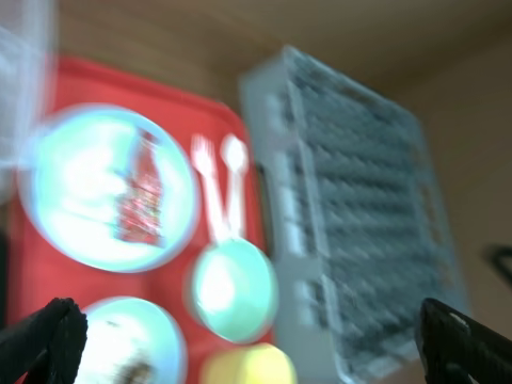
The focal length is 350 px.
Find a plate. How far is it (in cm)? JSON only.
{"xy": [80, 155], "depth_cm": 37.2}
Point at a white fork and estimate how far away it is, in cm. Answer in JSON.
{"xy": [203, 147], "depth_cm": 48.6}
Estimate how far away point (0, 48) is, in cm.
34.4
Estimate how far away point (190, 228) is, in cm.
44.2
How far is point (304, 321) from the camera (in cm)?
46.4
